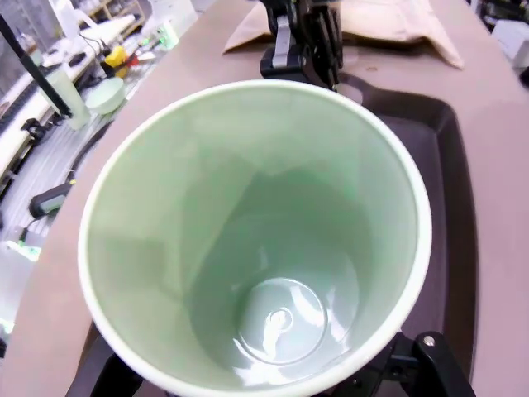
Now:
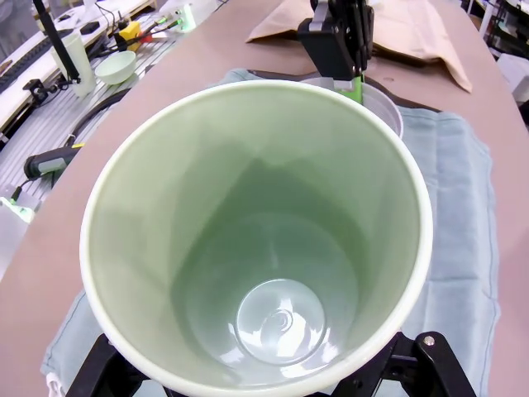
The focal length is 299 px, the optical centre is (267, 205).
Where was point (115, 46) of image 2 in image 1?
[104, 75]
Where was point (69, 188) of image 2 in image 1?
[64, 229]
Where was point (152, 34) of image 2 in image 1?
[138, 56]
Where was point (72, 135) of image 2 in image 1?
[71, 170]
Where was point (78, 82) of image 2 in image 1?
[70, 117]
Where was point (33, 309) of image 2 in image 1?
[44, 349]
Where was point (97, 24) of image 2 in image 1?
[83, 55]
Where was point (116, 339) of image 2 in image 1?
on the gripper
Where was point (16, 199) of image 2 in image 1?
[24, 240]
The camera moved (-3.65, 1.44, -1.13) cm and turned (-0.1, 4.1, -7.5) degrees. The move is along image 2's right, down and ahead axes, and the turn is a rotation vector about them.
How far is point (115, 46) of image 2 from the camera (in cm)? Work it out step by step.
Match in image 1: (104, 75)
Lens distortion: too large to triangulate
Depth by eye ~ 71.5 cm
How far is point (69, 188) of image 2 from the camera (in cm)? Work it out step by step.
Match in image 1: (64, 229)
Lens distortion: too large to triangulate
Depth by eye ~ 29.7 cm
